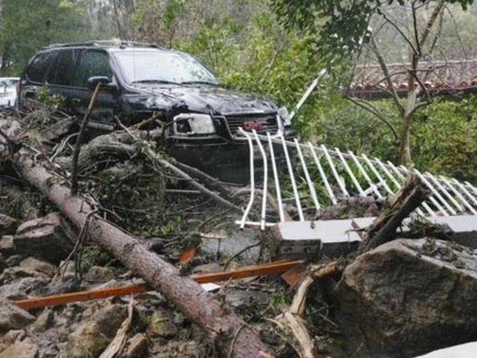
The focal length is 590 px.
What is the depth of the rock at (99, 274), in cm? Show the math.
Endpoints: (85, 274), (114, 274)
Actual size ≈ 23.4 cm
Size in pixels = 114 − 85 = 29 px
Distance from the camera = focal length × actual size / size in pixels = 590 × 23.4 / 29 = 476.1 cm
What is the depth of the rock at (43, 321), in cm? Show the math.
Endpoints: (53, 308), (32, 331)
Actual size ≈ 20.9 cm
Size in pixels = √((53 − 32)² + (331 − 308)²) = 31 px
Distance from the camera = focal length × actual size / size in pixels = 590 × 20.9 / 31 = 397.8 cm
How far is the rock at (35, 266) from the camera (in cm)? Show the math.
Endpoints: (20, 261), (55, 272)
Actual size ≈ 32.9 cm
Size in pixels = √((55 − 20)² + (272 − 261)²) = 37 px
Distance from the camera = focal length × actual size / size in pixels = 590 × 32.9 / 37 = 524.6 cm
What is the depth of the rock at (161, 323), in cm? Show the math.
Endpoints: (147, 328), (178, 328)
Actual size ≈ 20.3 cm
Size in pixels = 178 − 147 = 31 px
Distance from the camera = focal length × actual size / size in pixels = 590 × 20.3 / 31 = 386.4 cm
